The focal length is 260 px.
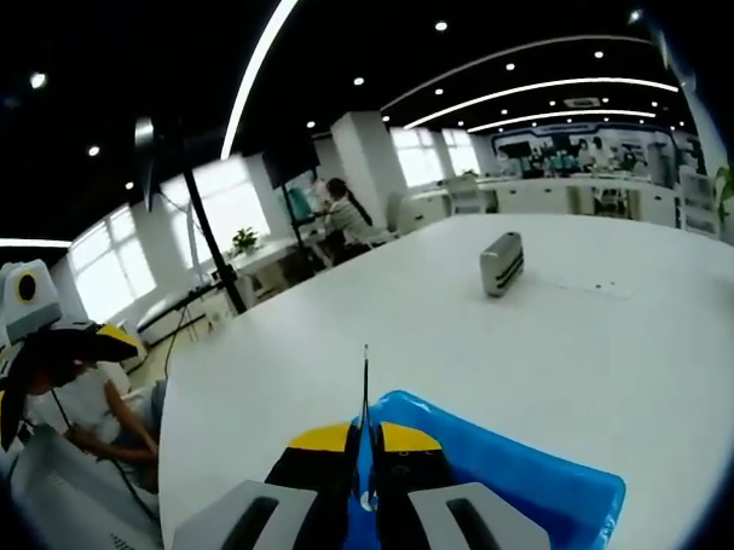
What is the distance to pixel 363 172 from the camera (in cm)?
394.3

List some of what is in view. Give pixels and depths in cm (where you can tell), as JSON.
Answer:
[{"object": "container", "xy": [529, 480], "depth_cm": 8.0}, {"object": "tweezers", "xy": [365, 395]}]

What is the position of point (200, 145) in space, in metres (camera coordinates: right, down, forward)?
(-2.540, -2.087, 2.974)

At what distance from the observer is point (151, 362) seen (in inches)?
99.39

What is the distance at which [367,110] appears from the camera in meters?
3.821

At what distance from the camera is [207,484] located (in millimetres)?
144

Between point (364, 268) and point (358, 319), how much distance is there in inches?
11.15

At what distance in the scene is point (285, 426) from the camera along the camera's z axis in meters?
0.214

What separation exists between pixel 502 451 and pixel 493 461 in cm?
1.2

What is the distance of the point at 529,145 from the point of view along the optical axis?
3.871 metres

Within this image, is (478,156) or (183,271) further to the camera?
(478,156)

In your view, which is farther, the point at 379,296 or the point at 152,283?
the point at 152,283

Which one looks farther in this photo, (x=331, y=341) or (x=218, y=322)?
(x=218, y=322)

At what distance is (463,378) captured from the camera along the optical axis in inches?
8.50

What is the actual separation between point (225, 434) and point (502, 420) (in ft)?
0.916

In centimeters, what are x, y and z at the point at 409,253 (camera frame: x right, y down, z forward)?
(11.5, -6.0, 69.1)

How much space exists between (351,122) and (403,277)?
398.6 centimetres

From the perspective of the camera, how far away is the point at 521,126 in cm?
462.4
